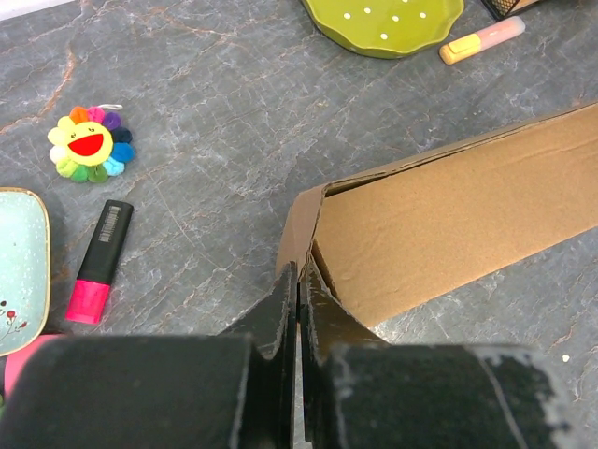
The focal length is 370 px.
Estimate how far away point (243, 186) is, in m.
0.352
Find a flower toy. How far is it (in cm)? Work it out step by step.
Pixel: (92, 150)
Edge pixels: (53, 144), (129, 144)
Size in the image = 129 - 53 = 76 px
Physical size ≈ 6.4 cm
Distance from the camera = focal length * physical size / size in the image = 370 * 6.4 / 76 = 31.2 cm
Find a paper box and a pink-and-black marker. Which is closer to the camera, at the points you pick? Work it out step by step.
Paper box: at (395, 234), depth ≈ 17.5 cm
Pink-and-black marker: at (100, 262), depth ≈ 30.5 cm
Depths: 17.5 < 30.5
Closer to the camera: paper box
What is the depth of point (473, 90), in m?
0.416
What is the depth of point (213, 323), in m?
0.319
